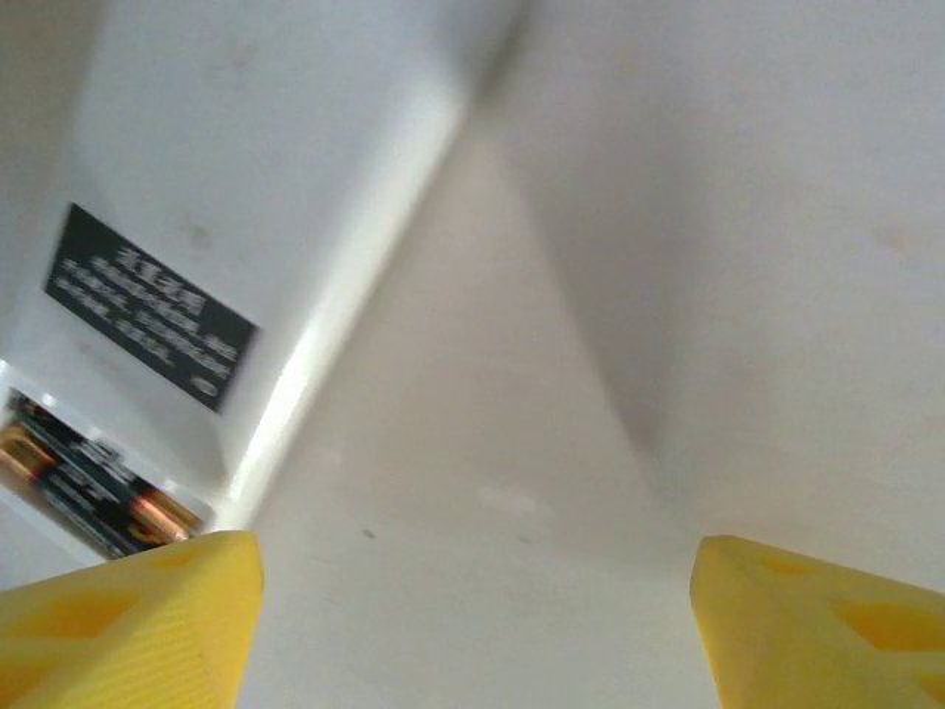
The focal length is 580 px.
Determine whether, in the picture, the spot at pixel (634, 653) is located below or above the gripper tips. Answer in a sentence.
The spot at pixel (634, 653) appears below the gripper tips in the picture.
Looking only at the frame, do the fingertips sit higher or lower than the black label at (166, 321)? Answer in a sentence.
In the frame, the fingertips appear lower than the black label at (166, 321).
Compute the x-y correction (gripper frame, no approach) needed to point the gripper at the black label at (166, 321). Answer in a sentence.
Move 50mm left and 36mm up.
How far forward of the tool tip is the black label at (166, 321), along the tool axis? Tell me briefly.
15mm or so.
